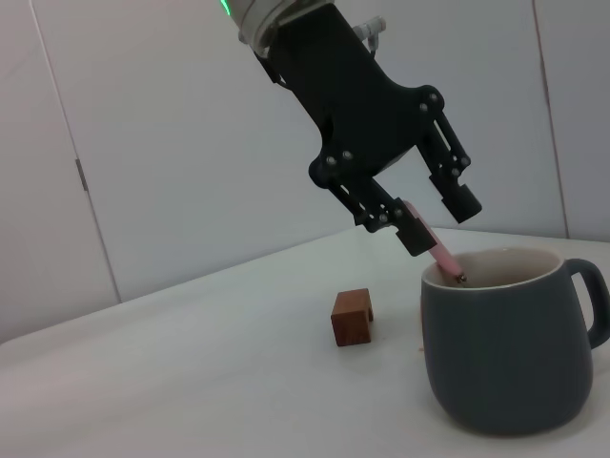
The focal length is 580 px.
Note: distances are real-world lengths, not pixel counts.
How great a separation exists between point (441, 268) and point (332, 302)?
0.912ft

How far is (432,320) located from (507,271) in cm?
6.5

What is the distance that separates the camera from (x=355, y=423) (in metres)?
0.38

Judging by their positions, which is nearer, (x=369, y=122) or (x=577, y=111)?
(x=369, y=122)

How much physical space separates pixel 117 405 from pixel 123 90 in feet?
1.61

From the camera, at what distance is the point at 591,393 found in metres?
0.35

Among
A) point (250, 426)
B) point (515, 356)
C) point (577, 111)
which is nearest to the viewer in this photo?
point (515, 356)

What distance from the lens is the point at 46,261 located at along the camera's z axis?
31.61 inches

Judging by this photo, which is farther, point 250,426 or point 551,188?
point 551,188

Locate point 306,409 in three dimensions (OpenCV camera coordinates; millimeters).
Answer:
(-3, 126, 407)

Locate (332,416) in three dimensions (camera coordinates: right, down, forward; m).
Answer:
(0.014, 0.126, 0.391)

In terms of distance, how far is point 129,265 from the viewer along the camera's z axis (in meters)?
0.85

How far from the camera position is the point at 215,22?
868 millimetres

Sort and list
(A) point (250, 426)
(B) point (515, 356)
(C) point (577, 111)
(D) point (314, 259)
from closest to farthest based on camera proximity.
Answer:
(B) point (515, 356), (A) point (250, 426), (C) point (577, 111), (D) point (314, 259)

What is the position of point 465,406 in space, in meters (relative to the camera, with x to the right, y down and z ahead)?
(0.087, 0.099, 0.327)

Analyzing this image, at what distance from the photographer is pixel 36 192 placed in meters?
0.79

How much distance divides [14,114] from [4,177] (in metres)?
0.09

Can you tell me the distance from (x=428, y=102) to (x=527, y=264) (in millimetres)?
114

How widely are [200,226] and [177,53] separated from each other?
0.842ft

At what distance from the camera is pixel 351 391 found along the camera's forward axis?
0.42 meters

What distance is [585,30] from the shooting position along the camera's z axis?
0.57 metres

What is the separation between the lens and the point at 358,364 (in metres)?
0.46

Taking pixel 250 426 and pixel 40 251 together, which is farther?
pixel 40 251
